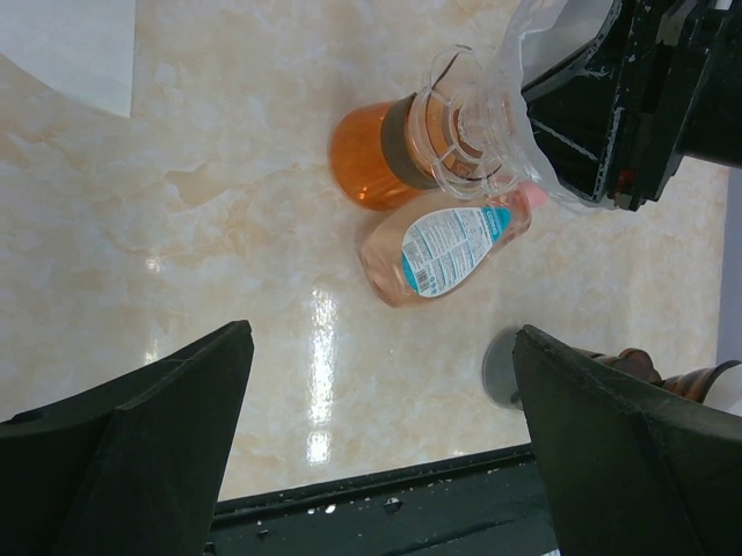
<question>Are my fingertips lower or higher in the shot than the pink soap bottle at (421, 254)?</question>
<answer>lower</answer>
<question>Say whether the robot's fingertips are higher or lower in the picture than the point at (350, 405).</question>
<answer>higher</answer>
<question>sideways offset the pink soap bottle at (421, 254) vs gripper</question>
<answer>3.4 centimeters to the right</answer>
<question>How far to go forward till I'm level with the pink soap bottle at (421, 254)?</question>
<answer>17.2 centimeters</answer>
